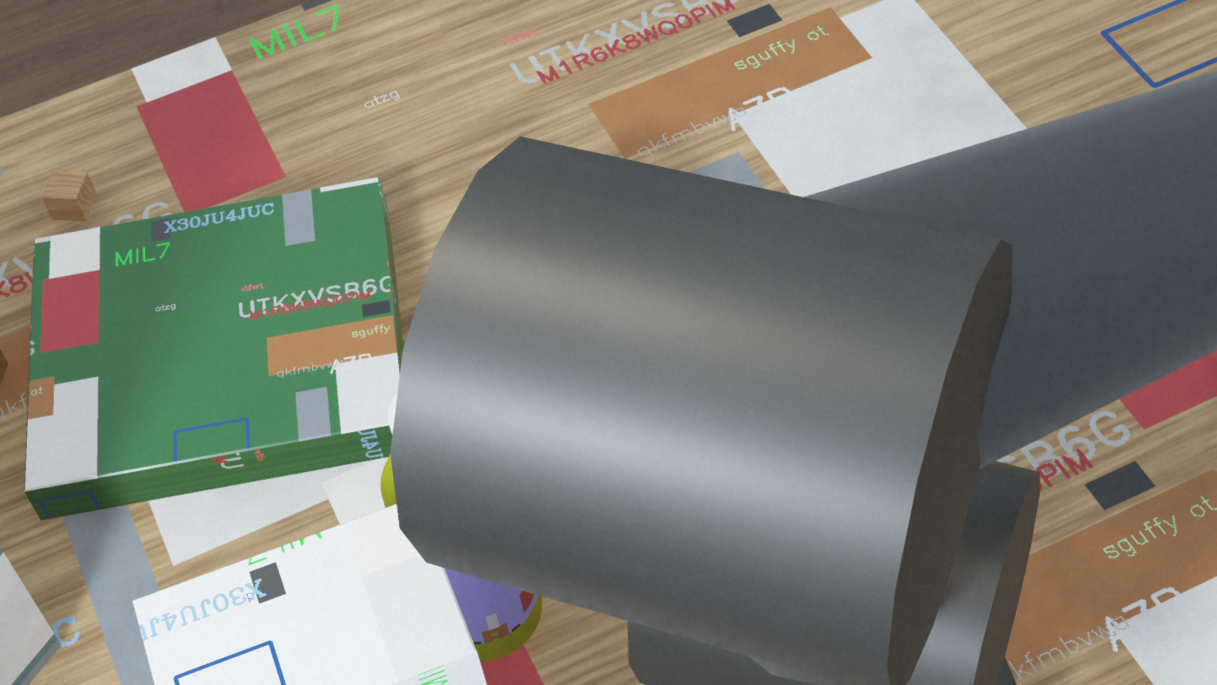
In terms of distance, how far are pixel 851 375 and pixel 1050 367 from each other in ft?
0.365

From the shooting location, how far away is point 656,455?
1.403 ft

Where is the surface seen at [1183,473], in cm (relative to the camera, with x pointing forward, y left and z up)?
(87.7, -25.3, -5.8)

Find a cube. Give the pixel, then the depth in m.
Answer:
(69, 196), 1.024 m

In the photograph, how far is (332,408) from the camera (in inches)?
35.96

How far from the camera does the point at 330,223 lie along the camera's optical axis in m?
0.985

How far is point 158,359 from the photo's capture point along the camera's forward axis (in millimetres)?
942

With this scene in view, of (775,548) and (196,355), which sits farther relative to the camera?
(196,355)

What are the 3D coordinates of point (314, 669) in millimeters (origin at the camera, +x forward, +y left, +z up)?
(660, 97, -108)

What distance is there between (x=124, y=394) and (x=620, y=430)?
0.551 metres

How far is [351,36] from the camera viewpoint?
110.7 cm

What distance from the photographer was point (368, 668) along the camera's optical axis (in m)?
0.659

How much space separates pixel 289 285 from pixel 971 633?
0.439m

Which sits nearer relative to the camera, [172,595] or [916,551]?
[916,551]

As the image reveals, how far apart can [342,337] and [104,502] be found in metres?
0.133

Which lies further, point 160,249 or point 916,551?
point 160,249

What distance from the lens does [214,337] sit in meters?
0.947

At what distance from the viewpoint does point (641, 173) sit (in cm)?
46.5
